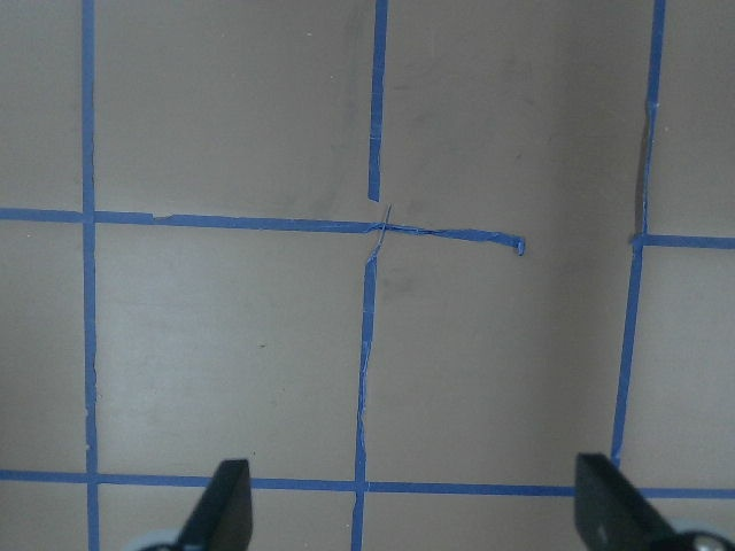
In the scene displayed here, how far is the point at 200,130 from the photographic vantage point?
0.450m

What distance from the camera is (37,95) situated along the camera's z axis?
1.454ft

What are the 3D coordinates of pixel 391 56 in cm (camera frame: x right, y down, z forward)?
(1.8, -18.5, 44.7)

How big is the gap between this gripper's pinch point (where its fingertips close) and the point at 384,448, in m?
0.343

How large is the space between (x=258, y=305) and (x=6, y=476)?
28.1cm

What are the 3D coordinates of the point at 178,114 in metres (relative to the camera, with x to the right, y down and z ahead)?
(-0.160, -0.137, 0.448)

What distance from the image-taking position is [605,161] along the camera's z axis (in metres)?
0.462

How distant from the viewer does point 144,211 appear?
0.457 meters

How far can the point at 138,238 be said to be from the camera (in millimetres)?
459

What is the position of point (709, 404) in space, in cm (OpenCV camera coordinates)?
(31.5, 11.8, 49.2)

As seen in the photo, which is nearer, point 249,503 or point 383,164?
point 249,503

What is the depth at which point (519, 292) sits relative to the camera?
474 millimetres

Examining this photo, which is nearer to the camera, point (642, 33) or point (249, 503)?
point (249, 503)

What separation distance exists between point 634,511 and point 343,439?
15.45 inches

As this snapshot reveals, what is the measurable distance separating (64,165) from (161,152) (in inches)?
3.25

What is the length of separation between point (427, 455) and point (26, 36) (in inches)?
19.60

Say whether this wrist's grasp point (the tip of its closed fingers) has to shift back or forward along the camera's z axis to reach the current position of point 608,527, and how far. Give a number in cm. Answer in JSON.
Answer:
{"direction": "back", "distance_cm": 3.5}

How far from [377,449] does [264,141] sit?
0.291m

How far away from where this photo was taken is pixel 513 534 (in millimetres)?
502

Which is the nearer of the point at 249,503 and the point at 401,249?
the point at 249,503

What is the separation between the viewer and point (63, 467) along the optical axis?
0.482 metres

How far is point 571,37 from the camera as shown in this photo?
0.449 metres

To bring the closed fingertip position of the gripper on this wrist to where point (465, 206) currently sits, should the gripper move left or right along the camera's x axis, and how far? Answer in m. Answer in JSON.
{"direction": "right", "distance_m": 0.072}

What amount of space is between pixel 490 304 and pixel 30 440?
0.431 meters

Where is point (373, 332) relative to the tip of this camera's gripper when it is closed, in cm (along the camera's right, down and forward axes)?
(-0.8, -0.9, 31.5)
